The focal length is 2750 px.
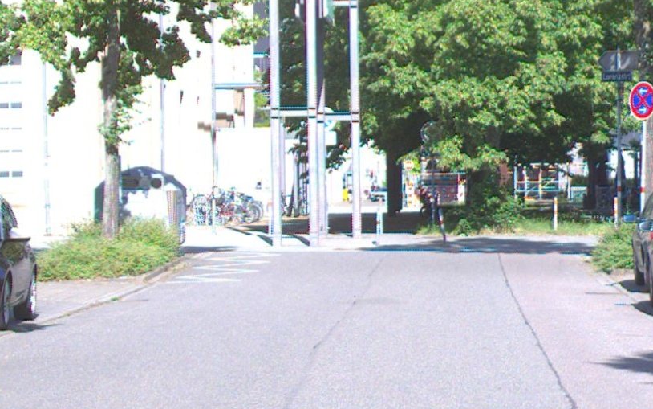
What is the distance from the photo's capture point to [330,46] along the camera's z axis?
7484 cm

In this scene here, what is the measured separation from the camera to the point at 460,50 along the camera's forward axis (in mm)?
67576

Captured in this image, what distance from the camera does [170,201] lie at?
49801 mm

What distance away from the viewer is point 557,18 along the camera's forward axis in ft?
215

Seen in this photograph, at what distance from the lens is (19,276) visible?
29.3 m

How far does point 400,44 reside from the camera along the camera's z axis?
6774 cm

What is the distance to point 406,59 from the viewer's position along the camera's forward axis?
233 feet

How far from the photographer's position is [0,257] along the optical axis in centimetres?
2939

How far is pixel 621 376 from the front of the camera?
67.8 ft
